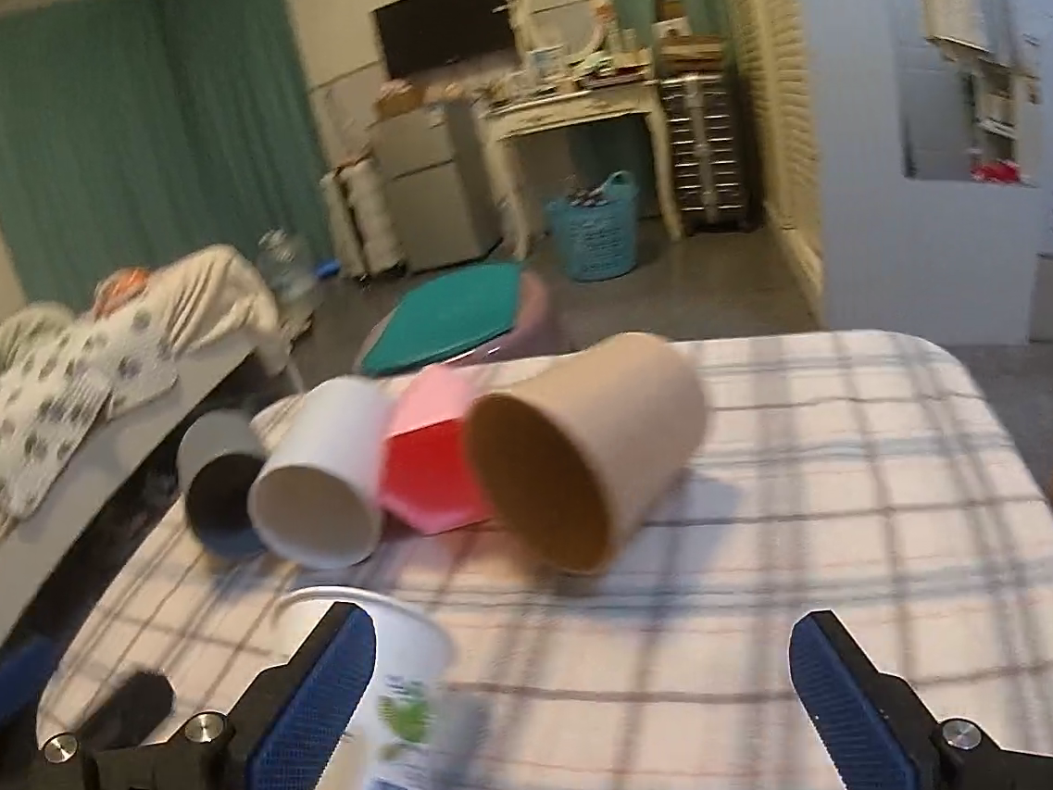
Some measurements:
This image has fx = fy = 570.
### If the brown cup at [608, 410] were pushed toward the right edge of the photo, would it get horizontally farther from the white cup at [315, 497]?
yes

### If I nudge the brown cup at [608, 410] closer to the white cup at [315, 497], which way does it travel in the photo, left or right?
left

